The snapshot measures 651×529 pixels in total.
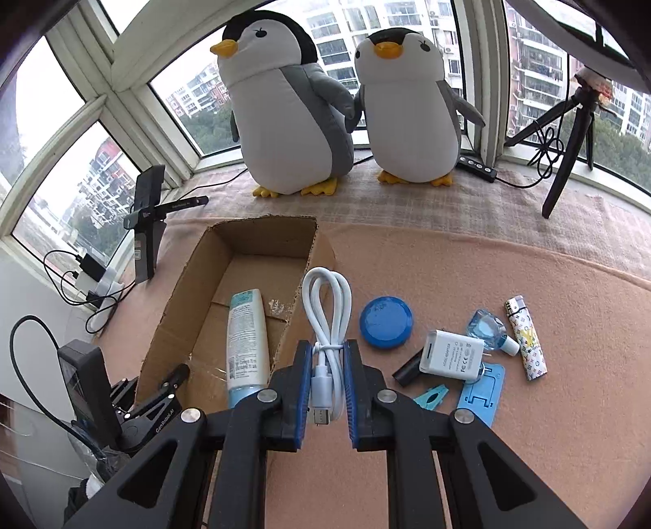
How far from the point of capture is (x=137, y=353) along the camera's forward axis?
322 millimetres

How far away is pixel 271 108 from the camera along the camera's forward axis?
0.852 ft

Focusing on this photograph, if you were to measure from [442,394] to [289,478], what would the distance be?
160mm

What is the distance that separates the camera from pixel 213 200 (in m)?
0.461

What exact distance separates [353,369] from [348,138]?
33.1 centimetres

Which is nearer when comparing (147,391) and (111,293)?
(147,391)

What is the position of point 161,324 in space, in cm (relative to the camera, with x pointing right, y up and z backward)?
(-19.4, -4.8, -24.5)

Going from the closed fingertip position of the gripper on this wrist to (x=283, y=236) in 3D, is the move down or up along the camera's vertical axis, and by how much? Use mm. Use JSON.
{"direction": "up", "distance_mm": 89}

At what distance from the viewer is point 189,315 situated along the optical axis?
0.927 ft

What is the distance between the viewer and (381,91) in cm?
21.9

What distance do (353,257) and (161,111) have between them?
602 mm

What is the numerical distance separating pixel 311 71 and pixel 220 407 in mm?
417

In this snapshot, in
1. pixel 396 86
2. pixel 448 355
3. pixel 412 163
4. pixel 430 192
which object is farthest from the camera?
pixel 430 192

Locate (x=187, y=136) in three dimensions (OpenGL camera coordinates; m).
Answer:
(-0.366, 0.383, -0.504)

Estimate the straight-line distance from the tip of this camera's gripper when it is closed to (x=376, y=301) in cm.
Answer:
11.7

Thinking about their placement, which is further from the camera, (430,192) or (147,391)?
(430,192)

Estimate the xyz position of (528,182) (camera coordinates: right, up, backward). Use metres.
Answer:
(0.294, 0.147, -0.257)

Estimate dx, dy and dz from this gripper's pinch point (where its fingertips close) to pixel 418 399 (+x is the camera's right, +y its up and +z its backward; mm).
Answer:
(74, -60, -52)

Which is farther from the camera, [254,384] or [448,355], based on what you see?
[254,384]

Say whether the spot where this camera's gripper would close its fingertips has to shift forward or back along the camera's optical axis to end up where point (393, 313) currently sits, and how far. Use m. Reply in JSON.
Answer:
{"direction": "forward", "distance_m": 0.093}

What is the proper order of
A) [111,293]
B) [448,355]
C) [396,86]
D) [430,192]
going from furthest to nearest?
[111,293] → [430,192] → [396,86] → [448,355]

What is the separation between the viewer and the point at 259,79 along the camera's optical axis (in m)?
0.228

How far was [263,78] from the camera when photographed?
0.744 ft

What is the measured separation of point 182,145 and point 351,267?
0.576 meters

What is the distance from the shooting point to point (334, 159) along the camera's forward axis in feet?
1.051

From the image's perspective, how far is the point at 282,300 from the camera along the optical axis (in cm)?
27.6

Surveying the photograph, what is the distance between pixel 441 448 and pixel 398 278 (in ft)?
0.671
